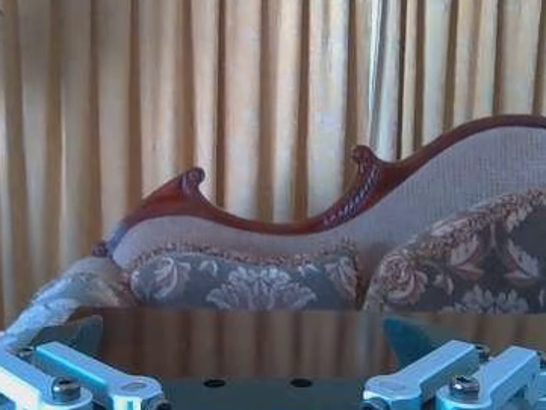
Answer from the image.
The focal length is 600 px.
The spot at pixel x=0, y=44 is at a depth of 8 feet.
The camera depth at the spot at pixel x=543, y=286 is 6 feet.
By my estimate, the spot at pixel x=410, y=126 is 8 feet from the camera.
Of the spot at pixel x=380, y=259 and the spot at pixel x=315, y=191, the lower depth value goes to the spot at pixel x=380, y=259.
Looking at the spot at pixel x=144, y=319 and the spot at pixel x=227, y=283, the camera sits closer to the spot at pixel x=144, y=319.
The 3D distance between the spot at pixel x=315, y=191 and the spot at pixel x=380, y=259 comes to 2 feet.
